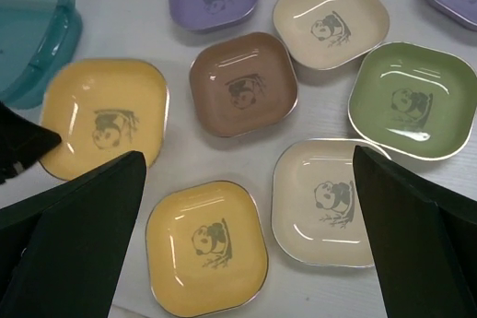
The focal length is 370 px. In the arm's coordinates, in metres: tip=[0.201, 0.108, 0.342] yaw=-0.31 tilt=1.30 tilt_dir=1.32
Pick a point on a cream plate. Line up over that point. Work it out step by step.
Cream plate: pixel (318, 221)
Going straight down, the gripper lands at: (308, 231)
Error right in the picture ≈ 0.012 m
Error up in the picture ≈ 0.011 m
Picture right, in the arm's axes = (cos(yaw), sin(yaw)) = (cos(-0.31), sin(-0.31)) = (0.952, -0.305)
Picture up, in the arm's axes = (-sin(yaw), cos(yaw)) = (0.305, 0.952)
Move = error right × picture right + error up × picture up = 0.012 × (0.952, -0.305) + 0.011 × (0.305, 0.952) = (0.015, 0.007) m
Goal = tip + move = (0.201, 0.108) + (0.015, 0.007) = (0.216, 0.115) m
Length of the move = √(0.015² + 0.007²) = 0.017 m
Already lined up (within 0.02 m)? 0.017 < 0.02, so yes
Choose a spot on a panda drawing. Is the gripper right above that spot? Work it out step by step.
Panda drawing: pixel (334, 198)
Going straight down, the gripper lands at: (308, 231)
Error right in the picture ≈ 0.034 m
Error up in the picture ≈ 0.037 m
Picture right, in the arm's axes = (cos(yaw), sin(yaw)) = (cos(-0.31), sin(-0.31)) = (0.952, -0.305)
Picture up, in the arm's axes = (-sin(yaw), cos(yaw)) = (0.305, 0.952)
Move = error right × picture right + error up × picture up = 0.034 × (0.952, -0.305) + 0.037 × (0.305, 0.952) = (0.044, 0.025) m
Goal = tip + move = (0.201, 0.108) + (0.044, 0.025) = (0.245, 0.133) m
Length of the move = √(0.044² + 0.025²) = 0.051 m
Lined up (within 0.02 m)? 0.051 ≥ 0.02, so no
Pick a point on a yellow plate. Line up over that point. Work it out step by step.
Yellow plate: pixel (207, 254)
Going straight down, the gripper lands at: (308, 231)
Error right in the picture ≈ -0.124 m
Error up in the picture ≈ -0.025 m
Picture right, in the arm's axes = (cos(yaw), sin(yaw)) = (cos(-0.31), sin(-0.31)) = (0.952, -0.305)
Picture up, in the arm's axes = (-sin(yaw), cos(yaw)) = (0.305, 0.952)
Move = error right × picture right + error up × picture up = -0.124 × (0.952, -0.305) + (-0.025) × (0.305, 0.952) = (-0.126, 0.014) m
Goal = tip + move = (0.201, 0.108) + (-0.126, 0.014) = (0.075, 0.122) m
Length of the move = √((-0.126)² + 0.014²) = 0.127 m
Already lined up (within 0.02 m)? 0.127 ≥ 0.02, so no
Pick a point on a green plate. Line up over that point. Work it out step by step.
Green plate: pixel (416, 95)
Going straight down, the gripper lands at: (308, 231)
Error right in the picture ≈ 0.150 m
Error up in the picture ≈ 0.164 m
Picture right, in the arm's axes = (cos(yaw), sin(yaw)) = (cos(-0.31), sin(-0.31)) = (0.952, -0.305)
Picture up, in the arm's axes = (-sin(yaw), cos(yaw)) = (0.305, 0.952)
Move = error right × picture right + error up × picture up = 0.150 × (0.952, -0.305) + 0.164 × (0.305, 0.952) = (0.193, 0.110) m
Goal = tip + move = (0.201, 0.108) + (0.193, 0.110) = (0.394, 0.218) m
Length of the move = √(0.193² + 0.110²) = 0.222 m
Already lined up (within 0.02 m)? 0.222 ≥ 0.02, so no
